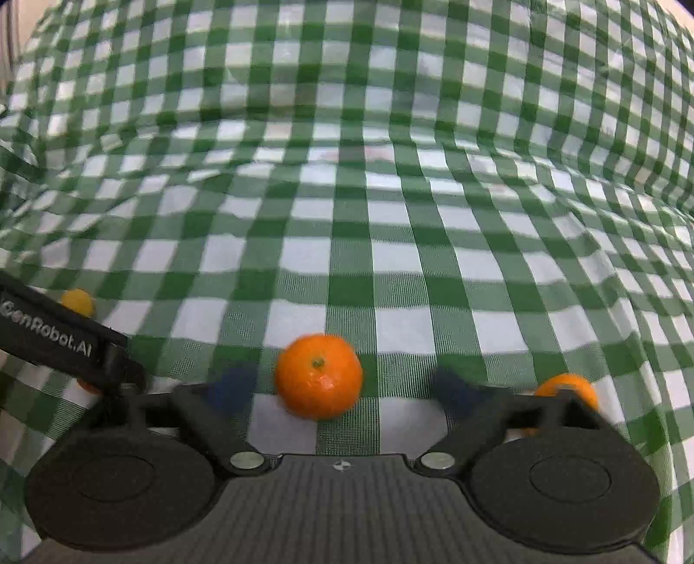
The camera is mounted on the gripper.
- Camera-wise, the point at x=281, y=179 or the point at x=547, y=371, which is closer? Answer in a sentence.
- That would be the point at x=547, y=371.
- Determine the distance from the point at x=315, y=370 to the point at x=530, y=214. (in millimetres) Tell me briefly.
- Somewhere around 264 mm.
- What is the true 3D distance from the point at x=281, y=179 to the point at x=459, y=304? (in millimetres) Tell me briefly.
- Somewhere around 199 mm.
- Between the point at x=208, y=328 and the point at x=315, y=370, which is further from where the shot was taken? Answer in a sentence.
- The point at x=208, y=328 is farther.
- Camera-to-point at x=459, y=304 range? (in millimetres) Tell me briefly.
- Around 194 mm.
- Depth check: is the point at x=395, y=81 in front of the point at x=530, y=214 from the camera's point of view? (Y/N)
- N.
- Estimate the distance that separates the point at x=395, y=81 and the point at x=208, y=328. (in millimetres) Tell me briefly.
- About 369 mm apart.
